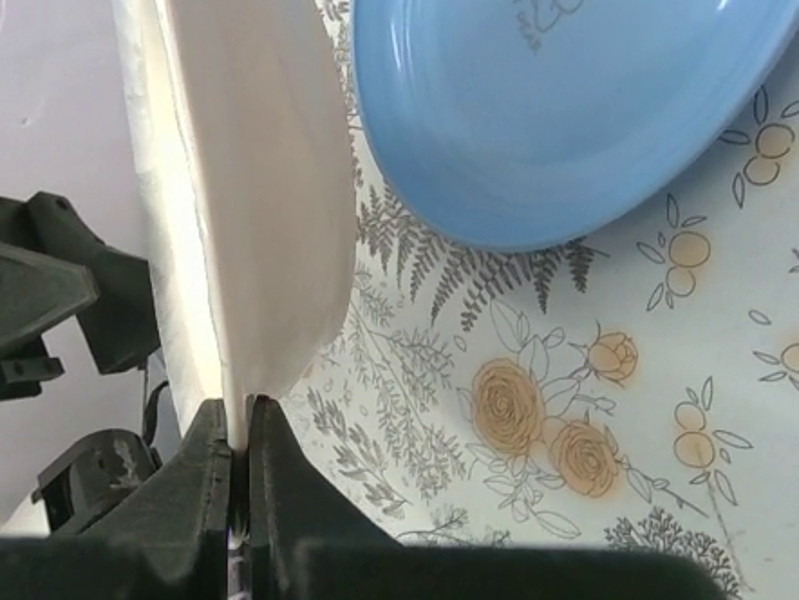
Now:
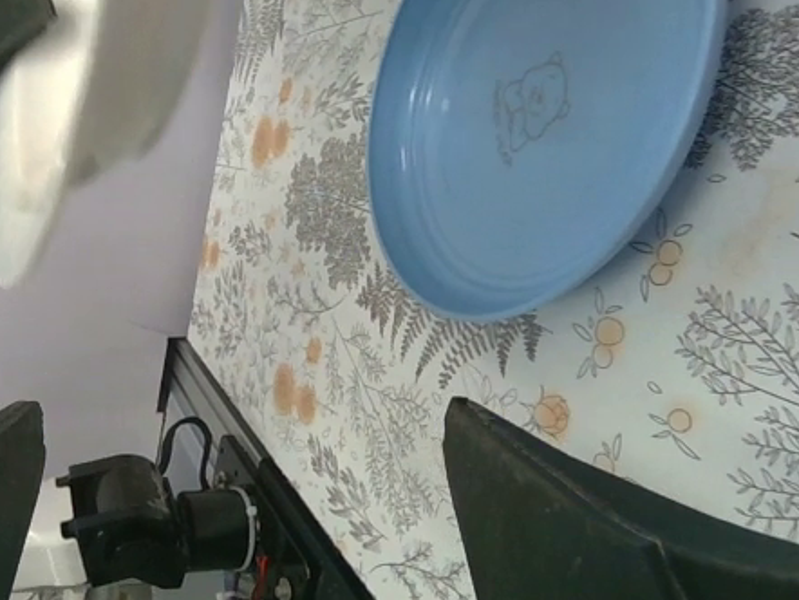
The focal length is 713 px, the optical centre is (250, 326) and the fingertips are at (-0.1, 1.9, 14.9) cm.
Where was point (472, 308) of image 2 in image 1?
[501, 232]
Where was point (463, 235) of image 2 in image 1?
[481, 143]
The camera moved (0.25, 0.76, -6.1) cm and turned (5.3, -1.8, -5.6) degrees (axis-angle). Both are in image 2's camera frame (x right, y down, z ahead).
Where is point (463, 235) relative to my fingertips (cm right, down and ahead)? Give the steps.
Match in image 1: (481, 143)
Lens distortion: small
Corrected for the turn = (481, 143) rotated by (-5.3, 1.8, 5.6) degrees = (515, 234)
Parallax in x = 515 - 463 = 52 px
Pixels from centre = 515 - 250 = 265 px
Depth = (focal length * move right - pixels from centre * move ahead) / parallax = (713 * 0.25 - 265 * (-6.1)) / 52 = (178.25 - (-1616.5)) / 52 = 1794.75 / 52 = 34.5 cm
Right of the camera = (x - centre x) * depth / focal length = (463 - 250) * 34.5 / 713 = 10.3 cm
Down from the camera = (y - centre y) * depth / focal length = (235 - 326) * 34.5 / 713 = -4.4 cm
From the fingertips = (right, down, depth) - fingertips = (10.3, -4.4, 34.5) - (-0.1, 1.9, 14.9) = (10.4, -6.3, 19.6) cm
Between the fingers? no
